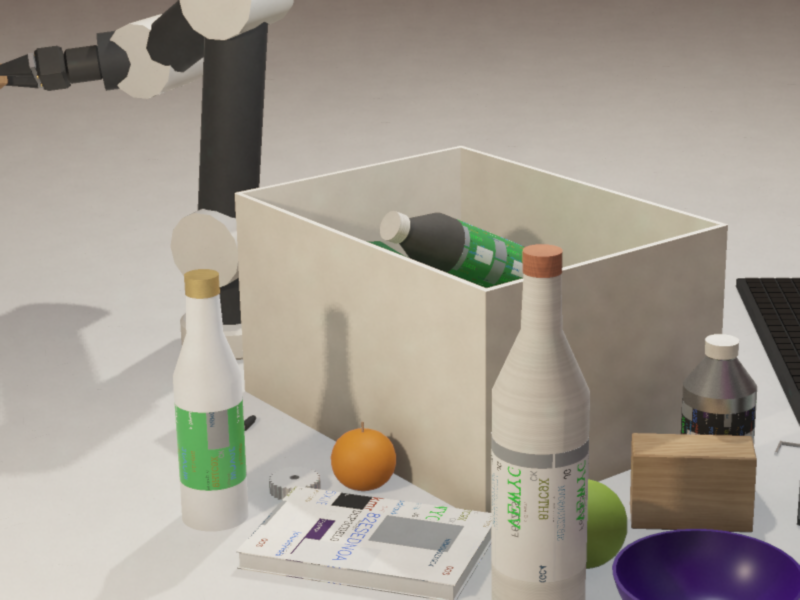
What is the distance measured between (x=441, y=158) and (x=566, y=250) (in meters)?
0.192

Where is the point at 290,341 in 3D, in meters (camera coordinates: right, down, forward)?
(-0.111, 0.042, 1.702)

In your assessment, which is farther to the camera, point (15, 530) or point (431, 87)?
point (431, 87)

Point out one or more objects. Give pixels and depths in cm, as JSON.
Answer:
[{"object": "block", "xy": [692, 482], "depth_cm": 146.5}]

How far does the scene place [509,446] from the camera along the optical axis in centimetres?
129.0

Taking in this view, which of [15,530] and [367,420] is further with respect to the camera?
[367,420]

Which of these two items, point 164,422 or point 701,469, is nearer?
point 701,469

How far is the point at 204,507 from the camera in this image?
148.8cm

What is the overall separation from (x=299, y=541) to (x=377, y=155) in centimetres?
136.9

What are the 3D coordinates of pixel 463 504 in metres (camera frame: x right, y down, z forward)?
(0.057, 0.185, 1.520)

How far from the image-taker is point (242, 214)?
1724 mm

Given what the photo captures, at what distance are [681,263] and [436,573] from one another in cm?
39.5

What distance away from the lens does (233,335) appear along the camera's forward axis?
1872mm

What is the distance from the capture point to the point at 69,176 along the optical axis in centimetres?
264.2

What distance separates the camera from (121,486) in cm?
158.5

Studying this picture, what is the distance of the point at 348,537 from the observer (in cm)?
144.5

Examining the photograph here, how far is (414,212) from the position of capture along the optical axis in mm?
1874

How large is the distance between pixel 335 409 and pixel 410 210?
30.4 cm
